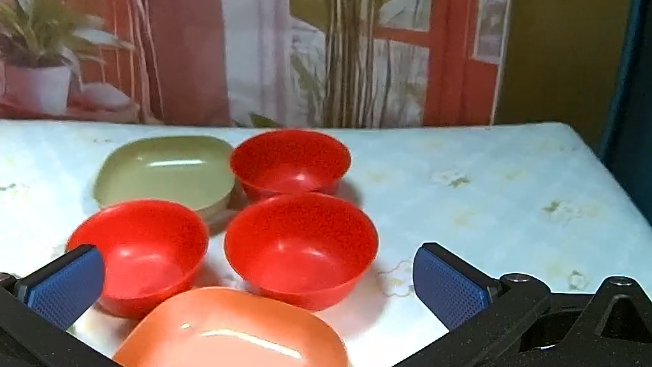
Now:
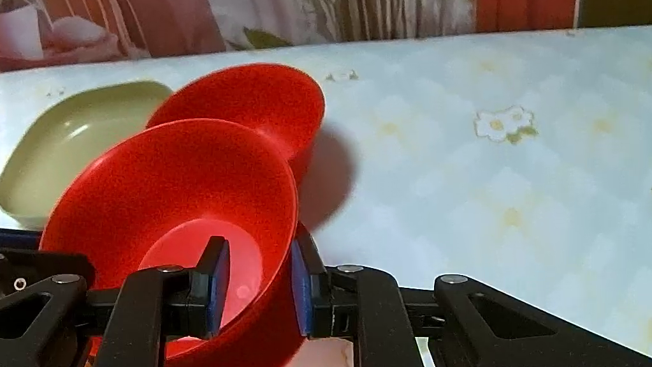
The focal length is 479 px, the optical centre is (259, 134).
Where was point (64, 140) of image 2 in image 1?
[141, 168]
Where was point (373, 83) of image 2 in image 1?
[361, 152]
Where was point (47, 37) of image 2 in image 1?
[73, 97]
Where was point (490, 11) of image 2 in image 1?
[433, 114]
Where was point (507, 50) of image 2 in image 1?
[446, 136]
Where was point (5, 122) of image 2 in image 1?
[56, 156]
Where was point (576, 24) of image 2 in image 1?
[492, 123]
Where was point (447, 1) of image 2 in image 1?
[405, 105]
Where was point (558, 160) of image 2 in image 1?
[484, 194]
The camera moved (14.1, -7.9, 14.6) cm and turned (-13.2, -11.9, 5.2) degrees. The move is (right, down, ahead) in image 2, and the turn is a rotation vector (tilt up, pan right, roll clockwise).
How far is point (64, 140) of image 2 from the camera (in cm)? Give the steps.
In image 1: (141, 168)
Lens distortion: too large to triangulate
Depth by eye ~ 39.8 cm
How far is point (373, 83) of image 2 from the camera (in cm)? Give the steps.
In image 1: (361, 152)
Lens distortion: small
With the camera's turn undone = (361, 152) rotated by (13.2, 11.9, -5.2) degrees = (471, 22)
Disparity in x = 471 - 373 = 98 px
Pixels from centre = 471 - 259 = 212 px
Depth = (focal length * move right - pixels from centre * move ahead) / disparity = (479 * 14.1 - 212 * 14.6) / 98 = (6753.9 - 3095.2) / 98 = 3658.7 / 98 = 37.3 cm
